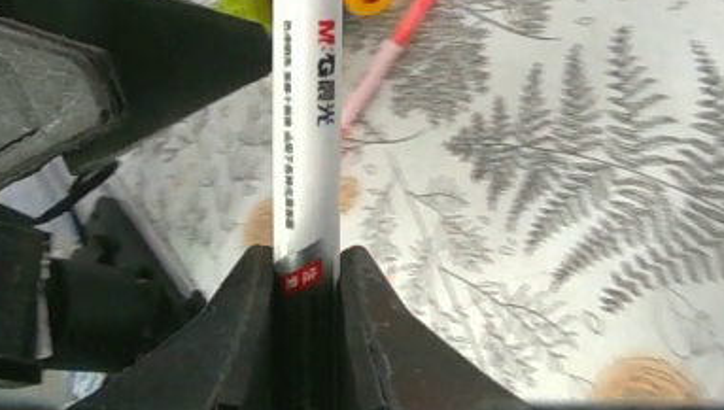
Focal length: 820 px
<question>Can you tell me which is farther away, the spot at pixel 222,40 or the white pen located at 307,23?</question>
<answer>the spot at pixel 222,40</answer>
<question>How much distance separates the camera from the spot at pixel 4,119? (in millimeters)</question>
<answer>139 millimeters</answer>
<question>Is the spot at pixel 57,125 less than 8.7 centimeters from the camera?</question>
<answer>nope</answer>
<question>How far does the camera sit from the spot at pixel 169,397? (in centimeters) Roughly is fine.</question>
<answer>8 centimeters</answer>
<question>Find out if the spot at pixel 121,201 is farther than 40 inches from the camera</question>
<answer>nope</answer>
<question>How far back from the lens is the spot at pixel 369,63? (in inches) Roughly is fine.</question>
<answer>16 inches</answer>
